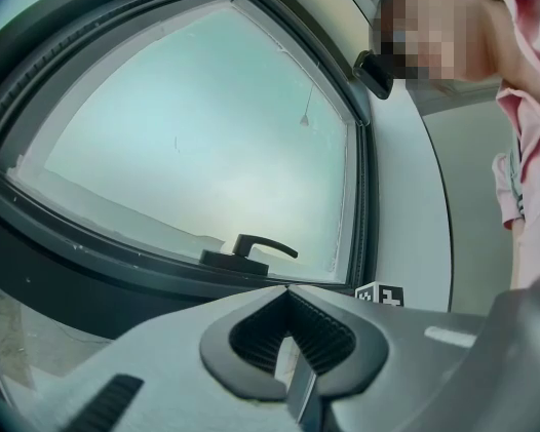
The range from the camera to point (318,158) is 18.4 inches.
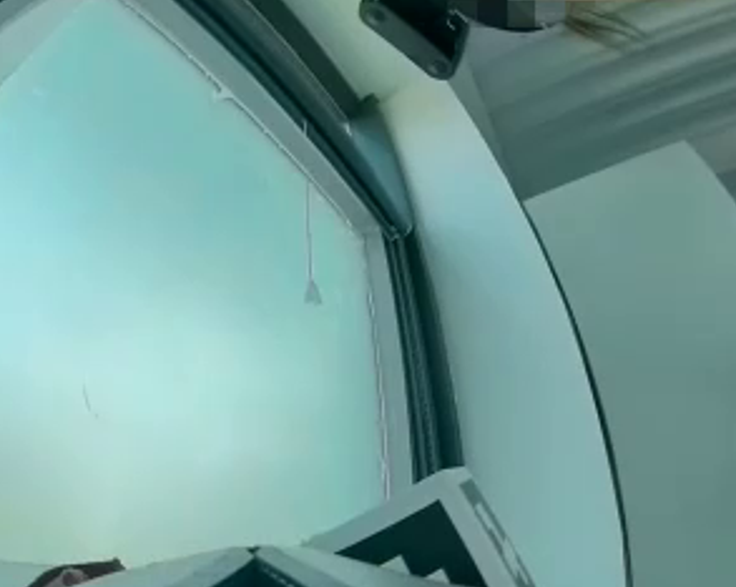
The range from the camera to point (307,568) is 3.2 inches.
